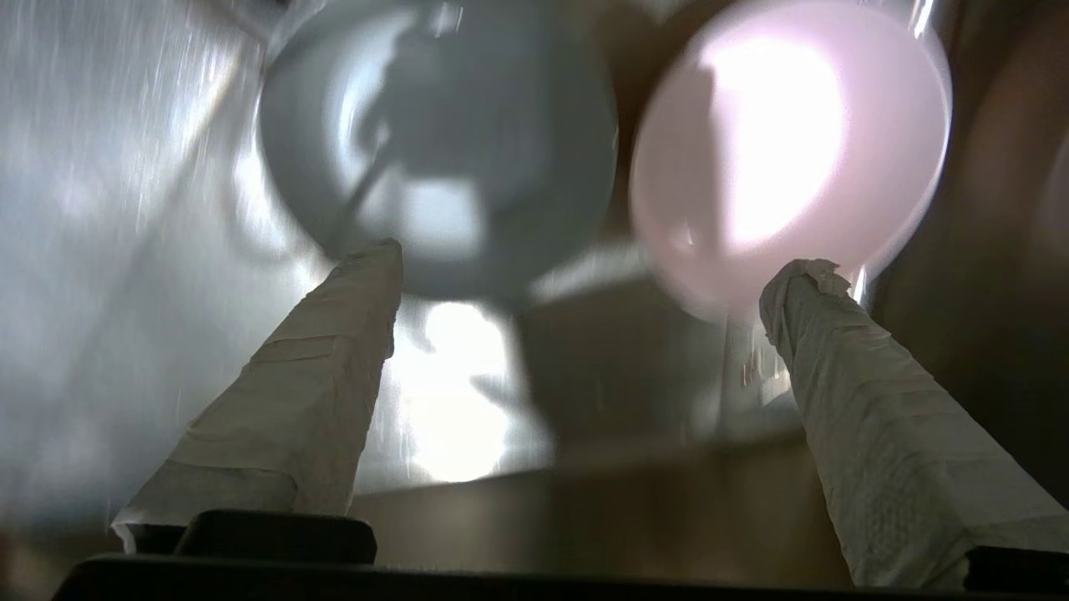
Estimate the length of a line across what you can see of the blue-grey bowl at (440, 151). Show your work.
Physical span ≈ 15.2 cm
Opposite edges: (263, 151), (615, 151)
Apparent span = 615 - 263 = 352 px
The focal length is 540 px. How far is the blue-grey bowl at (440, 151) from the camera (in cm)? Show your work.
Depth = focal length * physical span / apparent span = 540 * 15.2 / 352 = 23.3 cm
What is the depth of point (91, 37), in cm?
19.6
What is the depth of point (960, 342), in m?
0.254
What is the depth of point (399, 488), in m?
0.311
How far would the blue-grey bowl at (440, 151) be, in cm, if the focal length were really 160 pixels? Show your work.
Depth = focal length * physical span / apparent span = 160 * 15.2 / 352 = 6.9 cm
